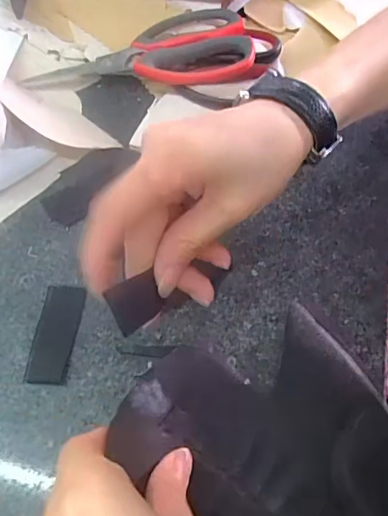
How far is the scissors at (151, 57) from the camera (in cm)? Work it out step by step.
Opposite edges: (21, 85), (280, 43)
Real size across the line of sight ≈ 22.5 cm
Apparent size = √((280 - 21)² + (85 - 43)²) = 262 px
Focal length ≈ 470 px
Distance from the camera = focal length · real size / apparent size = 470 · 22.5 / 262 = 40.4 cm
